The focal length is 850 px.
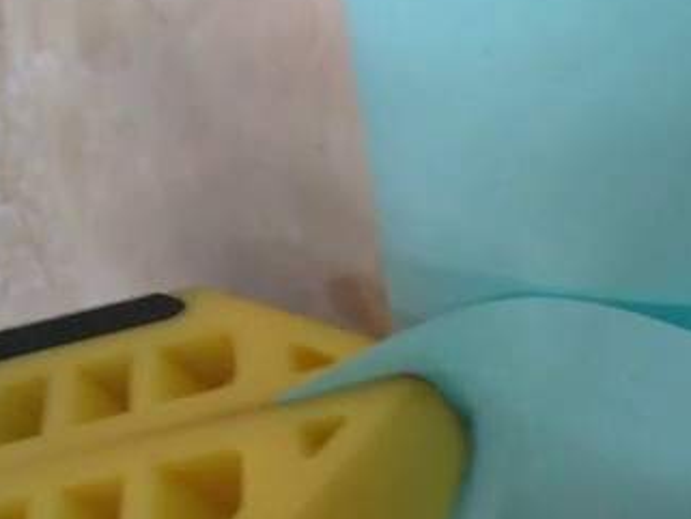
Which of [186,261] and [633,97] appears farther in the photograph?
[186,261]

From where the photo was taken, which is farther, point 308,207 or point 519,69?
point 308,207

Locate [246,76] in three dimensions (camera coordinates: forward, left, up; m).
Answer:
(0.135, 0.015, 0.028)

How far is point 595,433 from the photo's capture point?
0.085 meters

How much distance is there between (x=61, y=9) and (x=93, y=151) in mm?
33

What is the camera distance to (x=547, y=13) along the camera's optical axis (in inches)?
3.17

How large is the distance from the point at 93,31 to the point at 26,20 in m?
0.051

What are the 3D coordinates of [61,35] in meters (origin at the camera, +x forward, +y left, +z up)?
(0.206, 0.066, 0.052)

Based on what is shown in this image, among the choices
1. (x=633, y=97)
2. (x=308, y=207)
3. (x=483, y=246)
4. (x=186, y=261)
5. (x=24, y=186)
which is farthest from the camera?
(x=24, y=186)

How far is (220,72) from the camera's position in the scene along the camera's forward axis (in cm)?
14.1

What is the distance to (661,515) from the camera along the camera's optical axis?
0.079 metres

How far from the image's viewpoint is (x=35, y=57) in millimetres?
229

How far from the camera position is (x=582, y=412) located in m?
0.086

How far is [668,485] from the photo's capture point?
7.8 centimetres

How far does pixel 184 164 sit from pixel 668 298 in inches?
4.28

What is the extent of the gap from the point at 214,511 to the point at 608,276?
5.3 centimetres

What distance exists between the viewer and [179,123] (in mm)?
161

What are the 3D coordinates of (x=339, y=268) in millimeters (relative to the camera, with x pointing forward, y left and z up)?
(125, 1, -1)

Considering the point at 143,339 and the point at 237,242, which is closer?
the point at 143,339

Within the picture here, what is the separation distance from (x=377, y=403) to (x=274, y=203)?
5.1cm

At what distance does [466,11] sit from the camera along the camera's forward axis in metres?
0.090

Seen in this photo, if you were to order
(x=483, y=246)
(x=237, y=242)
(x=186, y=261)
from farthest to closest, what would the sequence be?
(x=186, y=261)
(x=237, y=242)
(x=483, y=246)

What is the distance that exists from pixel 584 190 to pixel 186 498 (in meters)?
0.056
